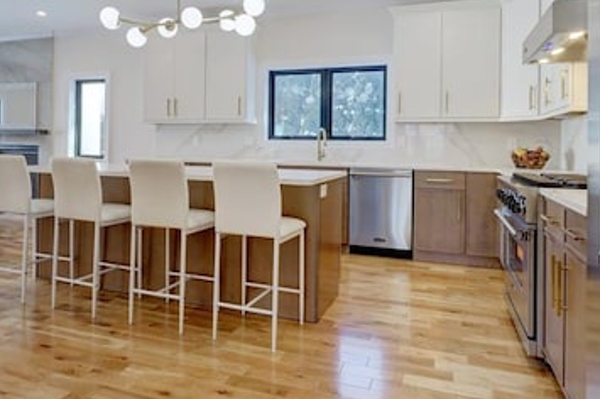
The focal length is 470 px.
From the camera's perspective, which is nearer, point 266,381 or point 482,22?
point 266,381

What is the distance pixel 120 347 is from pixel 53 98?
562 centimetres

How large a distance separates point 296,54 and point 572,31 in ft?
12.3

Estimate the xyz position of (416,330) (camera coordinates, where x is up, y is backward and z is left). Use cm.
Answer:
(-78, -303, -71)

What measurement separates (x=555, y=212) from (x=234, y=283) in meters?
2.02

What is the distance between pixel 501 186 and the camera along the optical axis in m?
3.90

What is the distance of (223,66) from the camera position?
5.53m

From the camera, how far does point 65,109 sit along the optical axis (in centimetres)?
694

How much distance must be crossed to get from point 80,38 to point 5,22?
0.98 meters

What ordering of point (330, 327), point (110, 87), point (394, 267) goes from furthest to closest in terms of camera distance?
point (110, 87), point (394, 267), point (330, 327)

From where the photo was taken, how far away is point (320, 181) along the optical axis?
296 cm

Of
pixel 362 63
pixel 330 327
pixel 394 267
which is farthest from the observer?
pixel 362 63

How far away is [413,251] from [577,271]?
2867 millimetres

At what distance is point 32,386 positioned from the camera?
2.26 meters

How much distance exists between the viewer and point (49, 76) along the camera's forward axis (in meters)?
6.94

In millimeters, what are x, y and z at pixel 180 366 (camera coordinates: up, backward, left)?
(-832, -2502, 616)

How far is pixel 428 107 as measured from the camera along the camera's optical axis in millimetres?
4816

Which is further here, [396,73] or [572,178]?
[396,73]

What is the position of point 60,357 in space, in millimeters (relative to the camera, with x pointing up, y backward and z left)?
(-816, -2554, 1266)

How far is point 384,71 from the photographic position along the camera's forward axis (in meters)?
5.34

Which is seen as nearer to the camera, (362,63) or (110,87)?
(362,63)

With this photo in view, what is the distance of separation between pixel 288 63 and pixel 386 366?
4027mm

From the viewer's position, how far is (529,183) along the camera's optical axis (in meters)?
2.80
